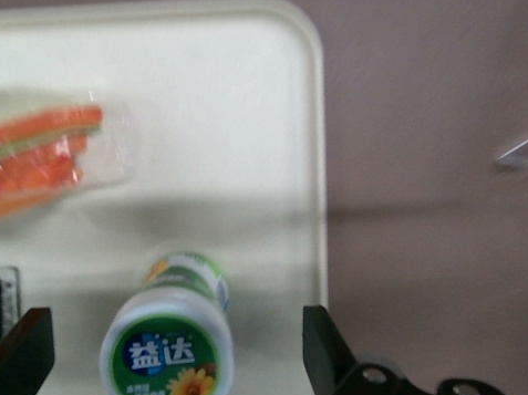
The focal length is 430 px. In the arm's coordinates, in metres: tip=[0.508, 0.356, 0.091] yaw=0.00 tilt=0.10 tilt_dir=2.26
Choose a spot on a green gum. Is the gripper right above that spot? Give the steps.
Green gum: pixel (168, 346)
Going straight down, the gripper lands at: (186, 296)
Gap right in the picture: about -0.007 m
Gap up in the picture: about -0.019 m
Picture right, in the arm's axes = (cos(yaw), sin(yaw)) = (cos(0.00), sin(0.00)) = (1.000, 0.000)
Picture up, in the arm's axes = (-sin(yaw), cos(yaw)) = (0.000, 1.000)
Move = gap right * picture right + gap up * picture up = -0.007 * (1.000, 0.000) + (-0.019) * (0.000, 1.000) = (-0.007, -0.019) m
New position = tip + move = (0.508, 0.356) + (-0.007, -0.019) = (0.501, 0.337) m
Distance to move = sqrt((-0.007)^2 + (-0.019)^2) = 0.02025 m
Lined up (within 0.02 m)? 0.02025 >= 0.02, so no
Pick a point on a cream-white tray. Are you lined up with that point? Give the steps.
Cream-white tray: pixel (215, 97)
Going straight down, the gripper lands at: (186, 296)
Gap right in the picture: about 0.009 m
Gap up in the picture: about 0.087 m
Picture right, in the arm's axes = (cos(yaw), sin(yaw)) = (cos(0.00), sin(0.00)) = (1.000, 0.000)
Picture up, in the arm's axes = (-sin(yaw), cos(yaw)) = (0.000, 1.000)
Move = gap right * picture right + gap up * picture up = 0.009 * (1.000, 0.000) + 0.087 * (0.000, 1.000) = (0.009, 0.087) m
New position = tip + move = (0.508, 0.356) + (0.009, 0.087) = (0.517, 0.443) m
Distance to move = sqrt(0.009^2 + 0.087^2) = 0.087 m
Lined up (within 0.02 m)? 0.087 >= 0.02, so no
